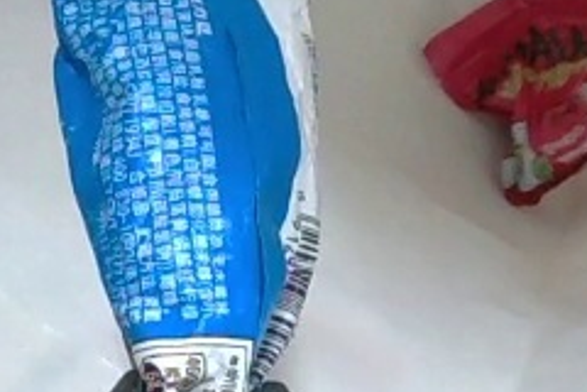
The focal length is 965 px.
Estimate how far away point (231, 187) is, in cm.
12.6
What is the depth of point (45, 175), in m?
0.292
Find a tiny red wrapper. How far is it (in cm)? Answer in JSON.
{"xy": [541, 79], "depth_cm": 35.7}
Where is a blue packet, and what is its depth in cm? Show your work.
Location: (170, 170)
Opposite edges: (91, 245), (315, 195)
Apparent size = √((315 - 91)² + (245 - 195)²) = 230 px
True size ≈ 3.2 cm
Depth = focal length × true size / apparent size = 965 × 3.2 / 230 = 13.4 cm
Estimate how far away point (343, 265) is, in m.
0.334
